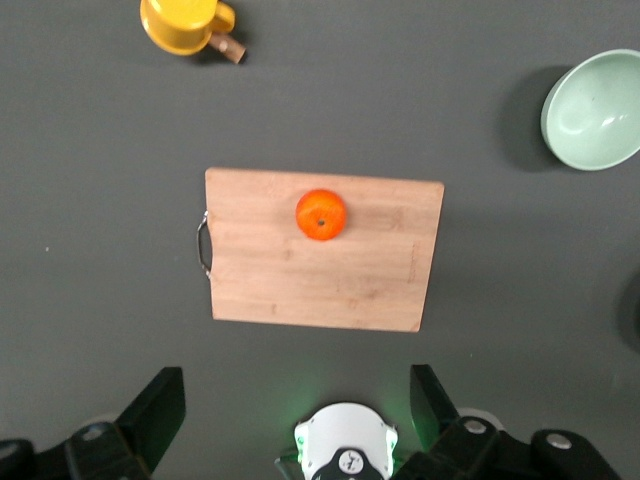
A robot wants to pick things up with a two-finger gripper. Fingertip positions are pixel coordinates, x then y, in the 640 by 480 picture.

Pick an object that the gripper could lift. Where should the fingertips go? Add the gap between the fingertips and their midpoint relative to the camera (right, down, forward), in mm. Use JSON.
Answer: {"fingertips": [[288, 211], [352, 217]], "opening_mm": 87, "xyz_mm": [-4, -40, 524]}

